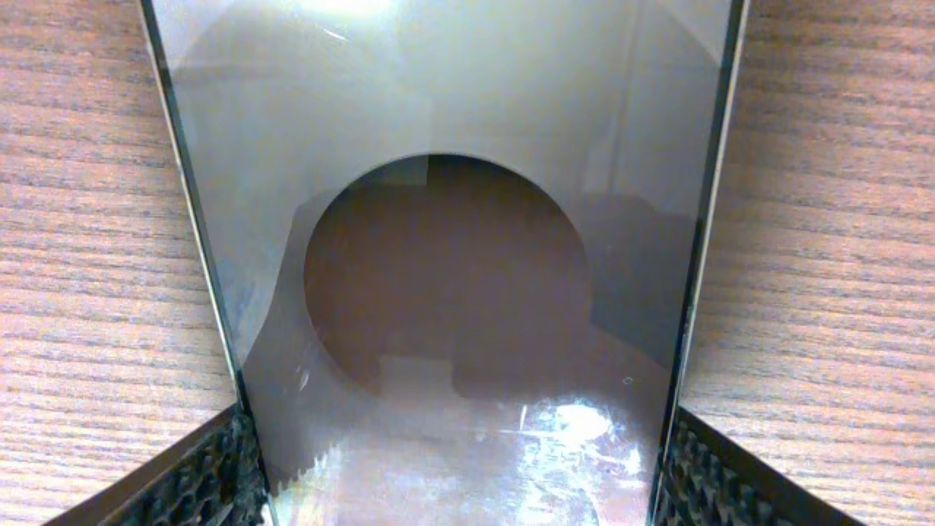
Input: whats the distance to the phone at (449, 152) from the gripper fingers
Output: About 5.7 cm.
